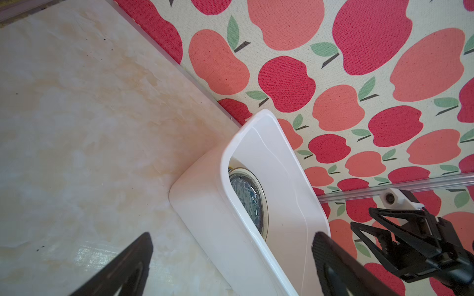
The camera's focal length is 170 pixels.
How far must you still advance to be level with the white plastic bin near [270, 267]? 5.9 cm.
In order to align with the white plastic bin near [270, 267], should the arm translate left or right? Right.
